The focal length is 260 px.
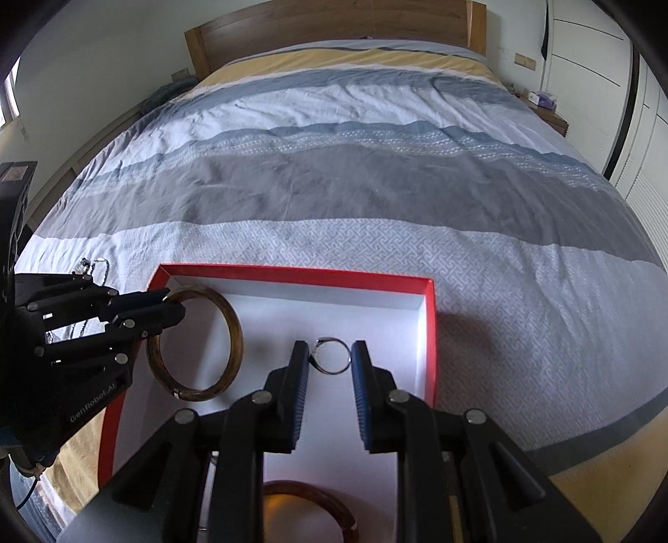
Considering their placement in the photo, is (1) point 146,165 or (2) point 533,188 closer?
(2) point 533,188

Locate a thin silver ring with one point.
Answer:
(331, 355)

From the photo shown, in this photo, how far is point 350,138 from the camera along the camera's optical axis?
0.328 metres

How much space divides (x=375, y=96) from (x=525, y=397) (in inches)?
23.66

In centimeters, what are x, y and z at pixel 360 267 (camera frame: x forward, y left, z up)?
(19.2, -2.3, 1.0)

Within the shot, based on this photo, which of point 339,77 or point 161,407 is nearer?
point 161,407

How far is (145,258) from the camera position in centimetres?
23.5

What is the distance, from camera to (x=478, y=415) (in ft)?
0.198

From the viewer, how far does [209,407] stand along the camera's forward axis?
148 millimetres

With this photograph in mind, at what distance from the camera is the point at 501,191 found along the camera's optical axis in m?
0.231

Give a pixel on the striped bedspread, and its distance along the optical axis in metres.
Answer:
(354, 188), 0.252 metres

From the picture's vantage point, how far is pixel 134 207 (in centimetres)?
31.3

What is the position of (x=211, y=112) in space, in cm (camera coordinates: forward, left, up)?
(57.4, 34.7, 49.4)

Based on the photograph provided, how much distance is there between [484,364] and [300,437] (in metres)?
0.125

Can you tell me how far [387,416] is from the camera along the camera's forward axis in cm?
7.0

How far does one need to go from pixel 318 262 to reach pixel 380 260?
0.155 feet

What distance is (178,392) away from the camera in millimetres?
132

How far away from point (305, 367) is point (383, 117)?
432 mm

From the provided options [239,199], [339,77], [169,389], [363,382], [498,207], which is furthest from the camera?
[339,77]

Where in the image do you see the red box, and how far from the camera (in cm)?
(429,334), 12.6 cm
